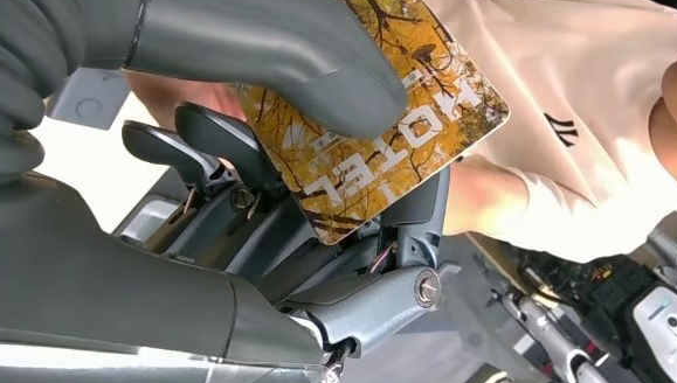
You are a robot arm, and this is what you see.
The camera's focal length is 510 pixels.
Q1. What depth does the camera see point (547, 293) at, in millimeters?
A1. 1864 mm

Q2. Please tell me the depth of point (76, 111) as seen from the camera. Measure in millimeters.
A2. 449 mm

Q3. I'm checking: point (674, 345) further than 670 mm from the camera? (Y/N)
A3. Y

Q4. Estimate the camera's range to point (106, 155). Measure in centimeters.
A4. 52.0 cm

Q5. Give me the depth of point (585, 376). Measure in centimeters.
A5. 160.7 cm

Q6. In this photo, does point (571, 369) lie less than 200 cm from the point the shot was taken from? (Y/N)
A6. Y

